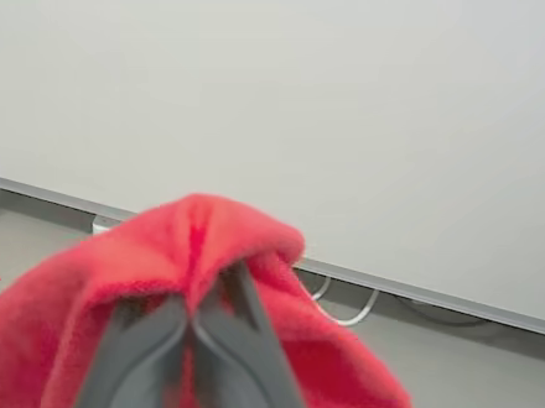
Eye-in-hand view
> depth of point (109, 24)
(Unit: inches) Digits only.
26.8
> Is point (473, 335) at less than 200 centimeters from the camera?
yes
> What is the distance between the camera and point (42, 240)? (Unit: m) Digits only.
0.886
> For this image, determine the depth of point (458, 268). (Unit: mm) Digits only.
713
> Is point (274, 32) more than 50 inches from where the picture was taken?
no
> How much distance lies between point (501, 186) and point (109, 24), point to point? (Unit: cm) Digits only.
46.1
